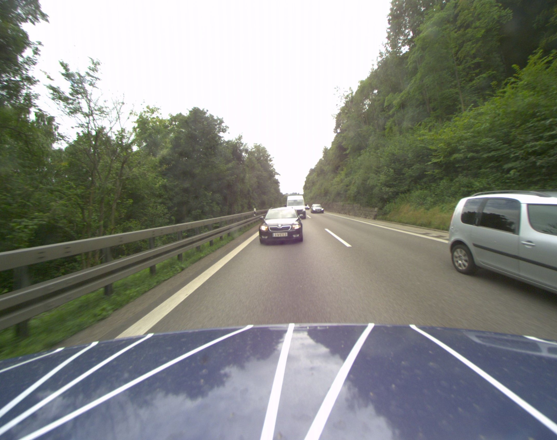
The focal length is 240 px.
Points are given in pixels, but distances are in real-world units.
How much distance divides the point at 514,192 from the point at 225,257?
12841 mm

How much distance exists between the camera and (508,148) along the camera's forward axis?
10.2 meters

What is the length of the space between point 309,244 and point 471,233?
5777 millimetres

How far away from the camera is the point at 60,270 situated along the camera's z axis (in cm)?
338

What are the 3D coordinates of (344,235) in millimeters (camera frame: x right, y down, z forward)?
(3242, 752, 11310)

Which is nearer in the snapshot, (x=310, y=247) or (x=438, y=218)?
(x=438, y=218)

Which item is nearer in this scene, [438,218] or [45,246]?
[438,218]

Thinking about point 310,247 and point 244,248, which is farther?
point 244,248

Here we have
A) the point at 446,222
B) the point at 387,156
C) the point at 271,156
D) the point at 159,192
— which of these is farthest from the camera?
the point at 271,156

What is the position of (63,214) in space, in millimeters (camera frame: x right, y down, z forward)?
(-8889, -238, 10335)

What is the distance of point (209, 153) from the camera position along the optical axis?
761 inches

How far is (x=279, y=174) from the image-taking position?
2748 inches

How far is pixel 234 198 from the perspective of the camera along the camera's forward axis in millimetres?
29503

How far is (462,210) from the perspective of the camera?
185 inches

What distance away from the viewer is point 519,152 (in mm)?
9809

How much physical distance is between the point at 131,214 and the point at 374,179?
710 inches

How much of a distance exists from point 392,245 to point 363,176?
50.9 ft

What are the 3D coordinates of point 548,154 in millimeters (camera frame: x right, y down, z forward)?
(10806, -2598, 8642)

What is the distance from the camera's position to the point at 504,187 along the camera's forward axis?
32.9 feet

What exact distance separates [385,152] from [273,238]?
59.7 feet

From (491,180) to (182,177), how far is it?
2117 centimetres

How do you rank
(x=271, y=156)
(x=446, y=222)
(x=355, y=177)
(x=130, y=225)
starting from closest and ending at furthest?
(x=446, y=222) < (x=130, y=225) < (x=355, y=177) < (x=271, y=156)

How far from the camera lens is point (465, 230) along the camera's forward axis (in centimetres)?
431
